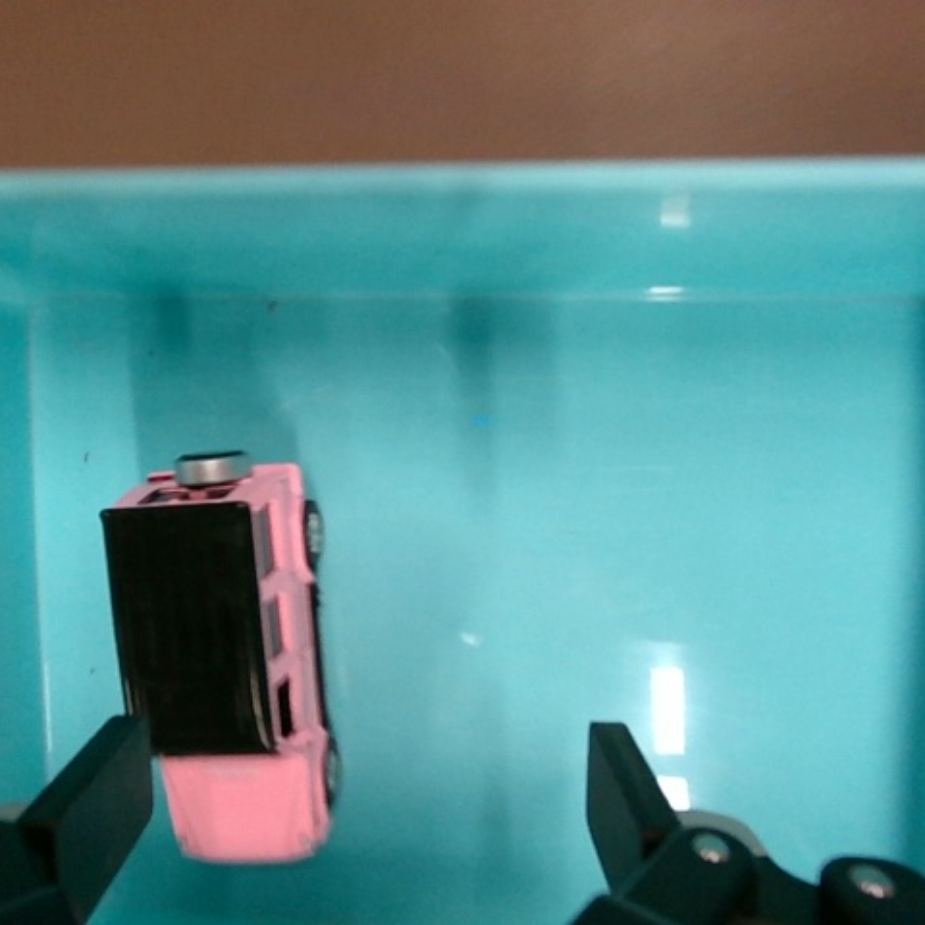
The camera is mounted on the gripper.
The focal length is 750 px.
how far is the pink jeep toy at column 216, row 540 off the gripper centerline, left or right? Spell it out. Left four centimetres.
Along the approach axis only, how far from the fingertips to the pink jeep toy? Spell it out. Three centimetres.
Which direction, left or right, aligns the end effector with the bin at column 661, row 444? Right.
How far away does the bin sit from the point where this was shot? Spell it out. Twenty-three centimetres.
